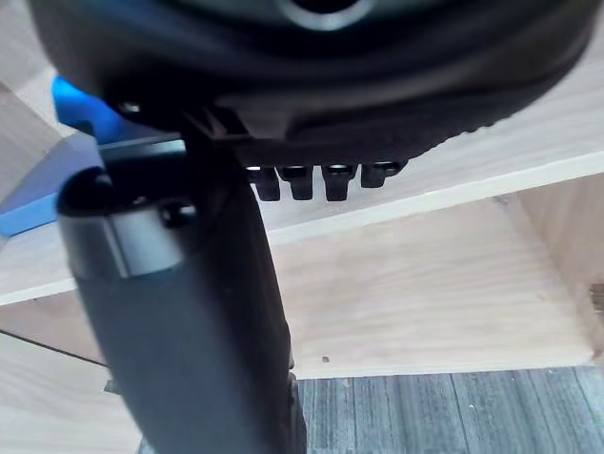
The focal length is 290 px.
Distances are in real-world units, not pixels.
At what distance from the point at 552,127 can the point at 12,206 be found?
0.601 m

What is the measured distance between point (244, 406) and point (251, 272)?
28mm

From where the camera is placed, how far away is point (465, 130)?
2.58 inches

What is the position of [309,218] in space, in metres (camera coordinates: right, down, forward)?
(0.004, -0.005, 0.159)

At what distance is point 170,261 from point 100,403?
70.5cm

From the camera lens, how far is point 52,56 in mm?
50

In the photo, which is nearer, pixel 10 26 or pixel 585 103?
pixel 585 103

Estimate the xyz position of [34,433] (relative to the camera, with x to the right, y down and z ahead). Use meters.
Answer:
(-0.432, 0.334, 0.452)

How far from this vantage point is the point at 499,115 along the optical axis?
62mm

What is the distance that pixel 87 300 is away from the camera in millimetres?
49

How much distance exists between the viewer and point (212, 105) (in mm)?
53

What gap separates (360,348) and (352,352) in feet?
0.051

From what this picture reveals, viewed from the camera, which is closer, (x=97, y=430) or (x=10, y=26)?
(x=10, y=26)

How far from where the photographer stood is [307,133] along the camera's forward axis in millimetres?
64

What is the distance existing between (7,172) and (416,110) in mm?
693

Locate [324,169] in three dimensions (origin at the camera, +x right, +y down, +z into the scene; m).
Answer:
(0.010, -0.025, 0.124)

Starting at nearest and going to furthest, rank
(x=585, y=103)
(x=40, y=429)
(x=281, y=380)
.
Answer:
(x=281, y=380)
(x=585, y=103)
(x=40, y=429)

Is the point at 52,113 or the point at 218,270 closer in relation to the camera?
the point at 218,270

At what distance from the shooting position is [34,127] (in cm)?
54.2

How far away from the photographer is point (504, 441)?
1.357ft

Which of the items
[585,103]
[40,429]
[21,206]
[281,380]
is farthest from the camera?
[40,429]

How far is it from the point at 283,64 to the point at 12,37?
0.634 metres

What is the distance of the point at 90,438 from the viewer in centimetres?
52.8
